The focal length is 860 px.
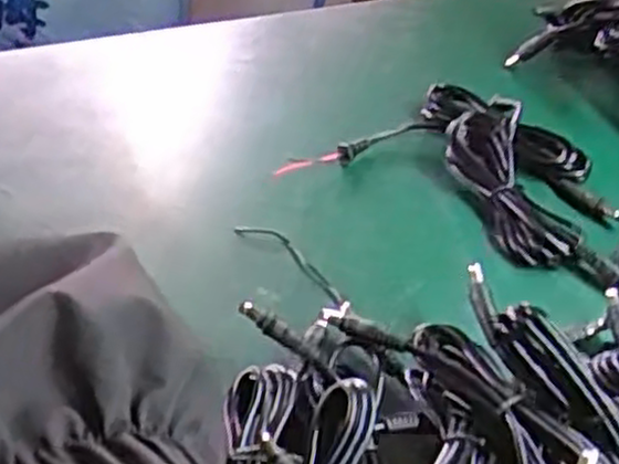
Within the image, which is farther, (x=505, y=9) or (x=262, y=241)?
(x=505, y=9)

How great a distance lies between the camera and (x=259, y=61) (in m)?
0.551

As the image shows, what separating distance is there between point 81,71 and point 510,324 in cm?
34.9

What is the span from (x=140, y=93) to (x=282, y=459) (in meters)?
0.340

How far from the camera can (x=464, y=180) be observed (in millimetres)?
458

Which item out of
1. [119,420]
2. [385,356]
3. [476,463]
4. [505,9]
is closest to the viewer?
[119,420]

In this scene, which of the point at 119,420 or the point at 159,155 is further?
the point at 159,155

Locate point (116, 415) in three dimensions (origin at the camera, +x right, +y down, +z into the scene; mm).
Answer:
(-44, 42, 197)

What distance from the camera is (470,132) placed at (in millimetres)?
467

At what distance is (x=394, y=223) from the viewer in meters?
0.446

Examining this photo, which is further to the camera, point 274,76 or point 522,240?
point 274,76

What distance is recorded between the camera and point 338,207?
0.453 m

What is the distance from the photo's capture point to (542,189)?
453 millimetres

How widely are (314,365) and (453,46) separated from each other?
0.298 m

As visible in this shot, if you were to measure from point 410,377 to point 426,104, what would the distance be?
0.216 metres

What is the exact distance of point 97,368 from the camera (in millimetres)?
199

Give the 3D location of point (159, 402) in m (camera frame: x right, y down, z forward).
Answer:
(-0.036, 0.041, 0.210)

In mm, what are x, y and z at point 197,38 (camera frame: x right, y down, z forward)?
(-74, -128, 571)

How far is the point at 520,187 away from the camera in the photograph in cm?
44.9

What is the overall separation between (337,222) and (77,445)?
27.0 centimetres

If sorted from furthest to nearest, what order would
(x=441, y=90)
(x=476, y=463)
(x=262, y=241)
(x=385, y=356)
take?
1. (x=441, y=90)
2. (x=262, y=241)
3. (x=385, y=356)
4. (x=476, y=463)

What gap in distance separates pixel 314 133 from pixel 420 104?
0.219 ft

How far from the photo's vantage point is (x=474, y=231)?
433 mm
